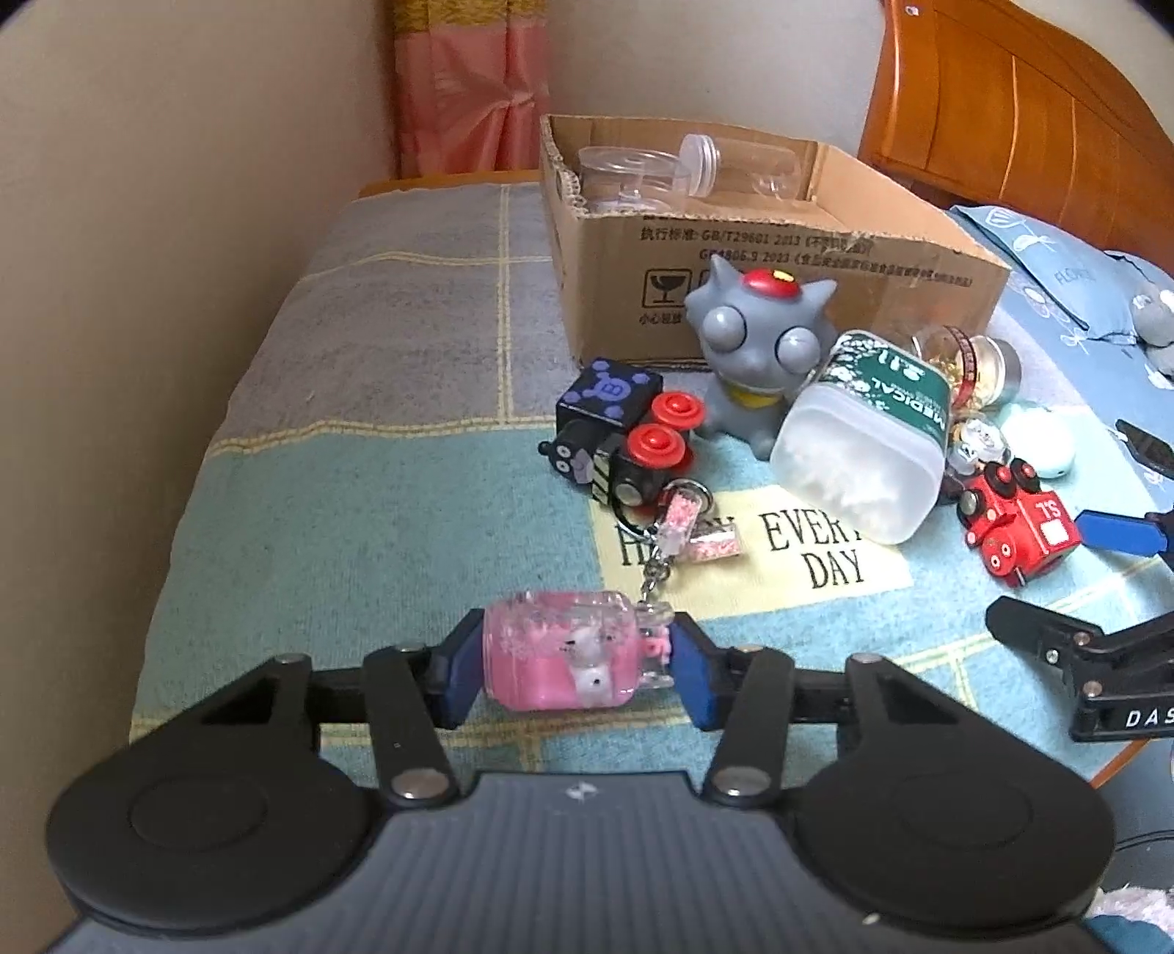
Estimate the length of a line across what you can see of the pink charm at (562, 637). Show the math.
True size ≈ 2.9 cm
Edges: (561, 592), (564, 710)
Size in the image = √((564 − 561)² + (710 − 592)²) = 118 px
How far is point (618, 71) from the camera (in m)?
0.84
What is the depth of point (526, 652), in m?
0.12
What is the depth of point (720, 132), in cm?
36.8
